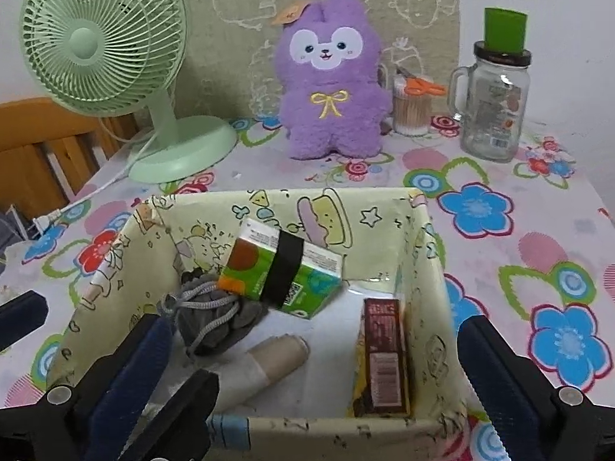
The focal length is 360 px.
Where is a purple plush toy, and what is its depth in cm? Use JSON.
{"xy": [332, 79], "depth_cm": 40.8}
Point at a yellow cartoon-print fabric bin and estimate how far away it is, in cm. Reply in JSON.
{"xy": [317, 438], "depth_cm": 11.6}
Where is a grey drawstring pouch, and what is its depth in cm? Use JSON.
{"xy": [211, 315], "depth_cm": 23.4}
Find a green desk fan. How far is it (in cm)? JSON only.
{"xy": [111, 43], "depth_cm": 29.9}
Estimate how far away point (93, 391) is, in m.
0.071
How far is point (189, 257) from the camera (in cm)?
27.2
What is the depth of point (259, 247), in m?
0.221
